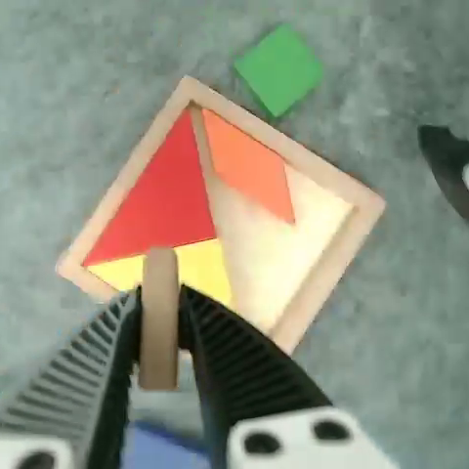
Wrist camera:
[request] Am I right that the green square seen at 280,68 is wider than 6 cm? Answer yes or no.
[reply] no
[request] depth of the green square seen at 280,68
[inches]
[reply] 9.0
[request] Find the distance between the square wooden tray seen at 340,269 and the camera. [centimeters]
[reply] 22.2
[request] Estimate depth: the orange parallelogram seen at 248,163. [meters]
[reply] 0.229
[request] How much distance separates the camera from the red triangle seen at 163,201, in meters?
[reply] 0.230
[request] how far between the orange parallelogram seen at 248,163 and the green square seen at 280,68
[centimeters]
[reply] 5.2
